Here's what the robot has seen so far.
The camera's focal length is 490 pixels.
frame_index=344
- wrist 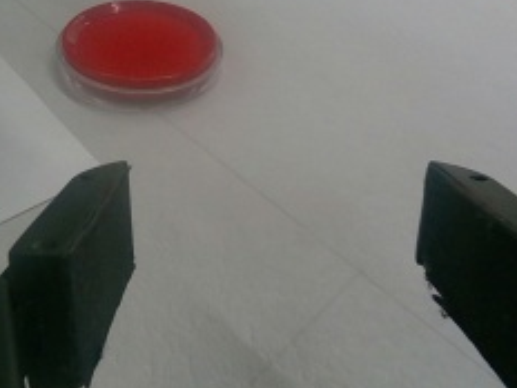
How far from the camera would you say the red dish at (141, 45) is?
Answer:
~23.1 cm
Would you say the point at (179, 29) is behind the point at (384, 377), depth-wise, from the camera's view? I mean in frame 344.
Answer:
Yep
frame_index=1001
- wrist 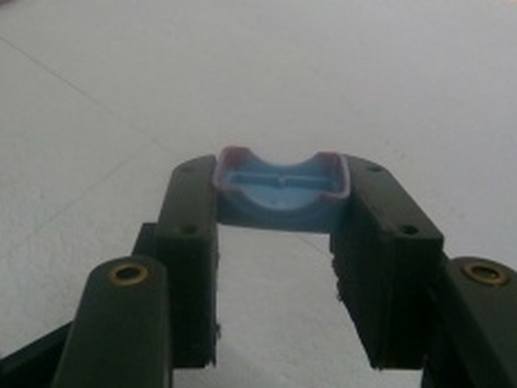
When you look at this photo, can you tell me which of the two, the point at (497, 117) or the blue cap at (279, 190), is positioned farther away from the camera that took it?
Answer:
The point at (497, 117)
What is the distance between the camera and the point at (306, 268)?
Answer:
~16.8 cm
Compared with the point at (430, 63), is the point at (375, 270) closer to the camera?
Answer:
Yep
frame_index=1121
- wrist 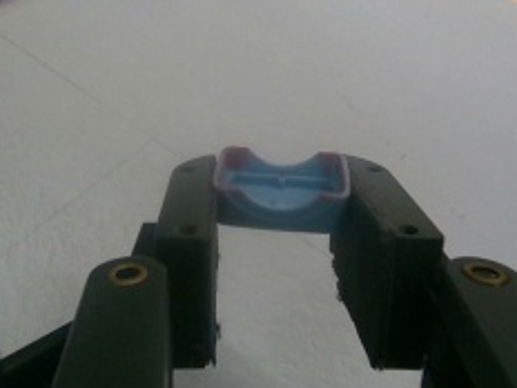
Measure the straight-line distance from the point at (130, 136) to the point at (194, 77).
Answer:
~4.9 cm
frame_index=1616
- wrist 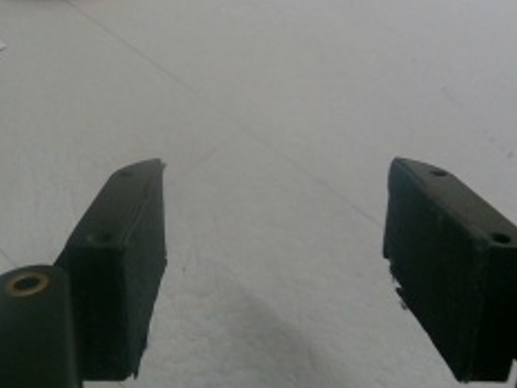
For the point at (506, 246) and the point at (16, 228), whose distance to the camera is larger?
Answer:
The point at (16, 228)
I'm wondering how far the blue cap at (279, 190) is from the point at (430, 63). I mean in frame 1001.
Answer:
~22.7 cm
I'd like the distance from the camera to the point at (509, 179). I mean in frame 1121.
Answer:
~22.6 cm
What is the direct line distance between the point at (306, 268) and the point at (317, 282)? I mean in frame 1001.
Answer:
~0.6 cm
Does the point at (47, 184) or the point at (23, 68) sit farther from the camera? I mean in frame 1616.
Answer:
The point at (23, 68)
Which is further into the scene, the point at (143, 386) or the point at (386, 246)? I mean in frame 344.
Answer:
The point at (386, 246)
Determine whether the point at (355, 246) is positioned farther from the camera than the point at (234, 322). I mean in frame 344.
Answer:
Yep
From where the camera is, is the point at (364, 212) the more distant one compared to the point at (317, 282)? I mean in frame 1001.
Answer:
Nope
